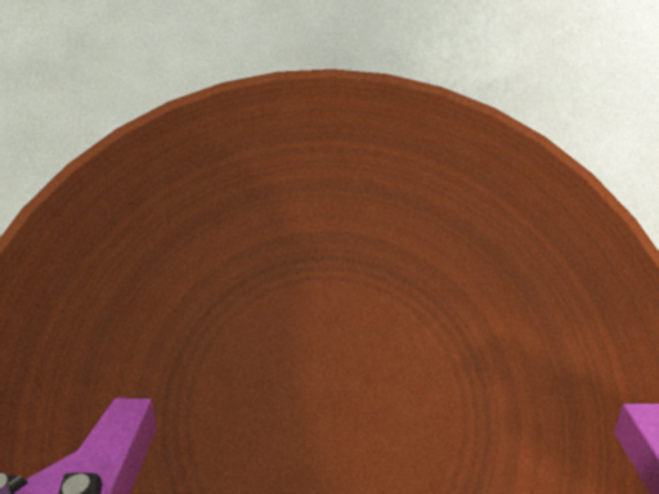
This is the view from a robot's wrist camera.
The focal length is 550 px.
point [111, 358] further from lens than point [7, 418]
Yes.
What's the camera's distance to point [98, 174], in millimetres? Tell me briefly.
Its depth is about 155 millimetres.
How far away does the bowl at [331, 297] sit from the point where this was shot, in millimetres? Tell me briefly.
180 millimetres from the camera.
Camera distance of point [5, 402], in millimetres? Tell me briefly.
142 millimetres.
